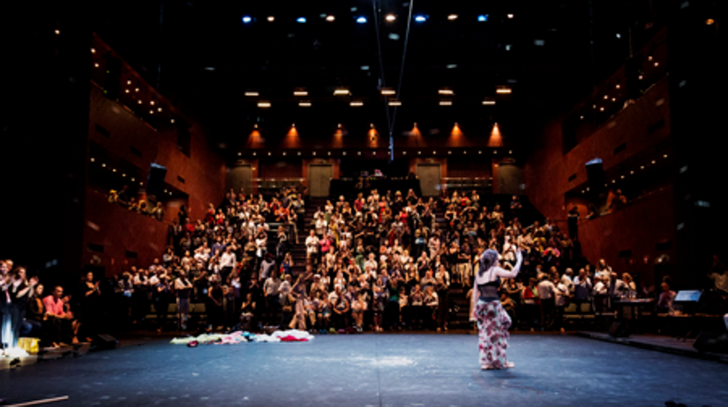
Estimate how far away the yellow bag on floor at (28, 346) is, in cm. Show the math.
Edge pixels: (17, 345), (39, 345)
Physical size ≈ 36.5 cm
Size in the image = 39 − 17 = 22 px
Focal length ≈ 520 px
Depth = focal length × physical size / size in the image = 520 × 36.5 / 22 = 862.7 cm
